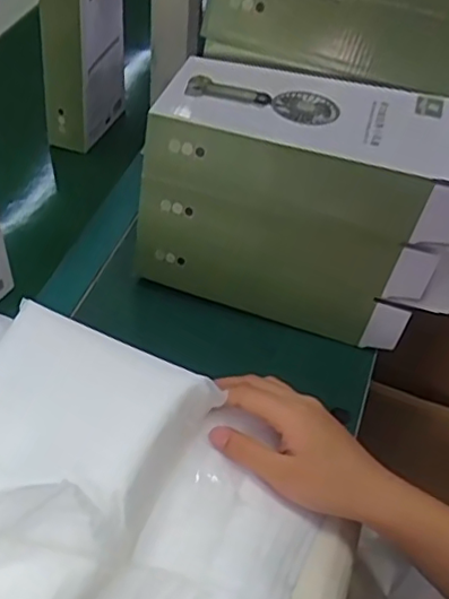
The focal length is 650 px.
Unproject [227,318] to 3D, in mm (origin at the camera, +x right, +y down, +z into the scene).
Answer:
(2, 18, 573)

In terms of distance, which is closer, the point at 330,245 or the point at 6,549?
the point at 6,549

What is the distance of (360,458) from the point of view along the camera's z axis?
42.1 centimetres

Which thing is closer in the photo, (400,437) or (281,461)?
(281,461)

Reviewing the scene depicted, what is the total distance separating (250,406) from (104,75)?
0.478 meters

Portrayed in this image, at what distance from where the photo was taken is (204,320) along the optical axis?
577mm

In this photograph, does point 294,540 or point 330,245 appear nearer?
point 294,540

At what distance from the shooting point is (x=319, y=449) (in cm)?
41.4

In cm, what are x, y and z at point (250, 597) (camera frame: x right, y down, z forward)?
(1.8, 17.5, 36.3)

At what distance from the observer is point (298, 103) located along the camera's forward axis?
526 millimetres

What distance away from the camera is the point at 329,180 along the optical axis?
492mm

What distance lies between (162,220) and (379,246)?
0.166 metres

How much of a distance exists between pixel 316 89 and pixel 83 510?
37.1cm

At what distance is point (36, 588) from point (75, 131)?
55.8 centimetres

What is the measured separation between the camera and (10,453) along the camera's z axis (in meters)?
0.367

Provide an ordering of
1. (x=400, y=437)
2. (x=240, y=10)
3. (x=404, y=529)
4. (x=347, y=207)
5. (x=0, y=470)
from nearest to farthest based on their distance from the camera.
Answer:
(x=0, y=470) < (x=404, y=529) < (x=347, y=207) < (x=240, y=10) < (x=400, y=437)

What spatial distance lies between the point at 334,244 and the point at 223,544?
24.3 centimetres

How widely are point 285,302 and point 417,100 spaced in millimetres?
170

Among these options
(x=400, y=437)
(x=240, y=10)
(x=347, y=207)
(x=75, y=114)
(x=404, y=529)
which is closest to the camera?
(x=404, y=529)

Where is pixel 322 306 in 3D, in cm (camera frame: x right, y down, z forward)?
(7.7, 0.9, 54.9)

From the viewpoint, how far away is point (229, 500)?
1.334ft

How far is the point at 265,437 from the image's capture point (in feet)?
1.401

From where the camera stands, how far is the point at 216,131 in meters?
0.487
